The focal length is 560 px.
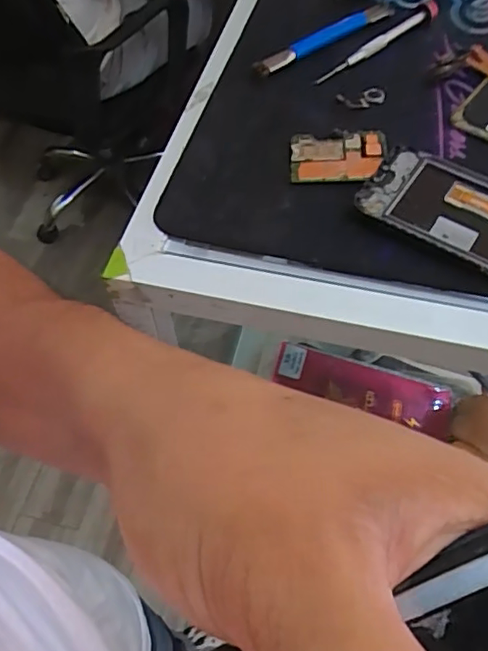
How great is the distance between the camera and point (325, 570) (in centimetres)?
9.3

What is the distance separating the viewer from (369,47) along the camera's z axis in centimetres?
45.7

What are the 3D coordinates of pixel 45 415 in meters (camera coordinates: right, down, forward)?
(-0.070, 0.032, 0.193)

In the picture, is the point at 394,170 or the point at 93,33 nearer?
the point at 394,170

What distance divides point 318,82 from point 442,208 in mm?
151

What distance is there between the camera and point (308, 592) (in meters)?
0.091

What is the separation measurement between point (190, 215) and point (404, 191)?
13.9 cm

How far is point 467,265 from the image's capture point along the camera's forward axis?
13.09 inches

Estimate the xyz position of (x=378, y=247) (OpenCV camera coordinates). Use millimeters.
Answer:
(81, -46, 343)

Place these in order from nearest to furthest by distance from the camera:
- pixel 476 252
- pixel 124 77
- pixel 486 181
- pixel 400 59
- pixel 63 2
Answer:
pixel 476 252 < pixel 486 181 < pixel 400 59 < pixel 63 2 < pixel 124 77

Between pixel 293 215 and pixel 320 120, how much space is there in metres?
0.091

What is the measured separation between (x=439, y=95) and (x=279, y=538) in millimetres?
416

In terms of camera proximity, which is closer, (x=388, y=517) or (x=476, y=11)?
(x=388, y=517)

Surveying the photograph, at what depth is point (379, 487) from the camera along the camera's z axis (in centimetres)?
11.0

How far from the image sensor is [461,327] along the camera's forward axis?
1.052 ft

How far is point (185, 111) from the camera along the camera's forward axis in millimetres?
427

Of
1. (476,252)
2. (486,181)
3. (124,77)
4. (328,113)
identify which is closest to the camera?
(476,252)

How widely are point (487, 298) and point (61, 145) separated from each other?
168.6 cm

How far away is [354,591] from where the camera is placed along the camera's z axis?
0.091 m

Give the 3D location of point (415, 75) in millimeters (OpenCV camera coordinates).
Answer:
(133, -195, 452)

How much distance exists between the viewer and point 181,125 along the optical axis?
41.6 cm

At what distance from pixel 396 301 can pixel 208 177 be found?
15.5cm

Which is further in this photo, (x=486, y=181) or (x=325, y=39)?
(x=325, y=39)
